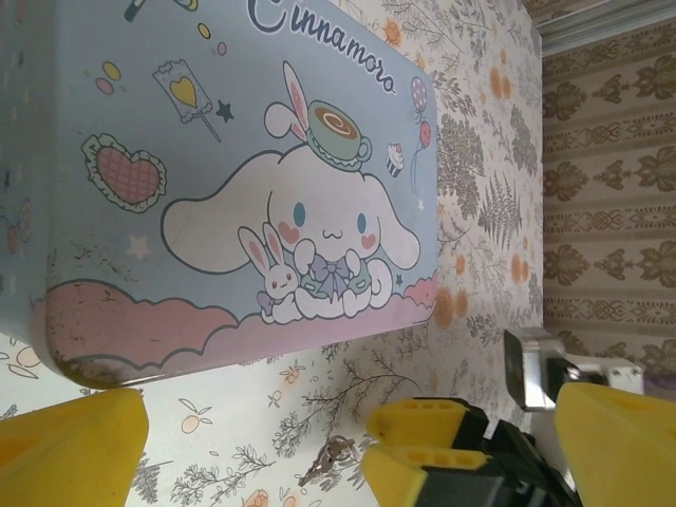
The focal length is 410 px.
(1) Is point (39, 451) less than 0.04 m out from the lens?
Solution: Nope
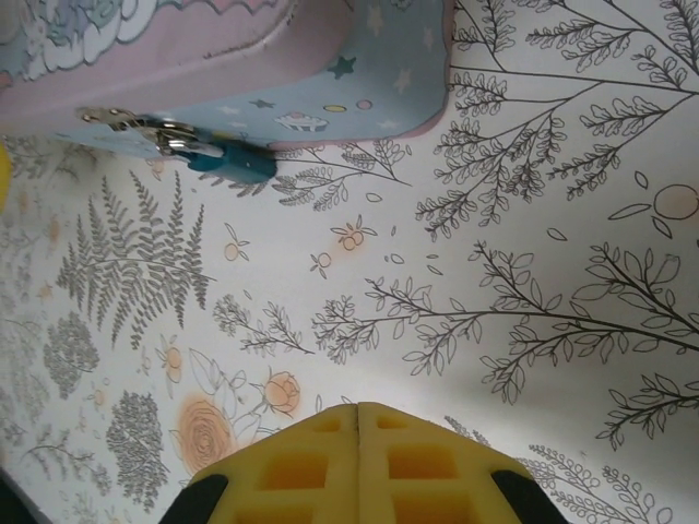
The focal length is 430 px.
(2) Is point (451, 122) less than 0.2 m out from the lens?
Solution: Yep
